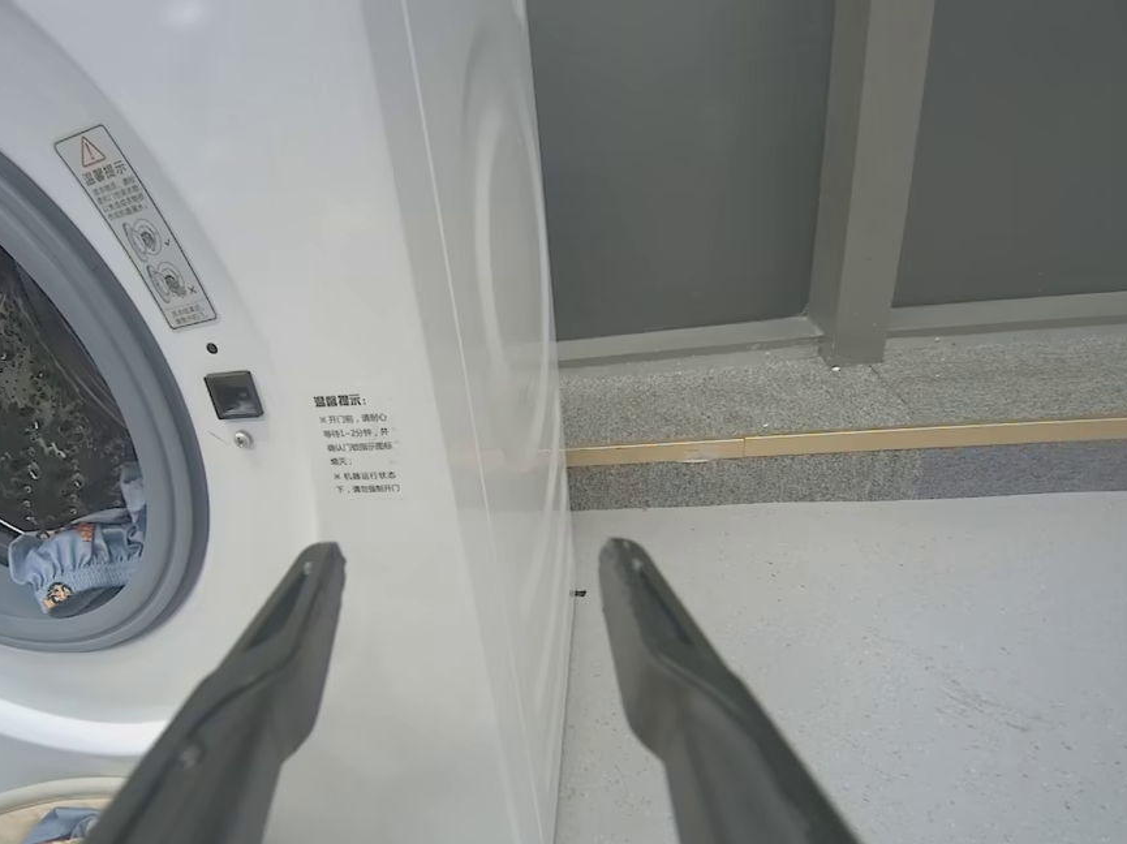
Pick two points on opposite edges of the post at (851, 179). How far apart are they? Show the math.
Physical size ≈ 13.2 cm
Edge pixels: (819, 177), (910, 185)
Size in the image = √((910 − 819)² + (185 − 177)²) = 91 px
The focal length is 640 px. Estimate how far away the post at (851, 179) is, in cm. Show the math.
Distance = focal length × physical size / size in the image = 640 × 13.2 / 91 = 92.8 cm
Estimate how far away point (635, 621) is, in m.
0.09
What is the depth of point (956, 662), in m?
0.67
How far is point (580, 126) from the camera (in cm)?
105.5
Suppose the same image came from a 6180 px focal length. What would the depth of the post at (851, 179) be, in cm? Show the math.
Distance = focal length × physical size / size in the image = 6180 × 13.2 / 91 = 896.4 cm
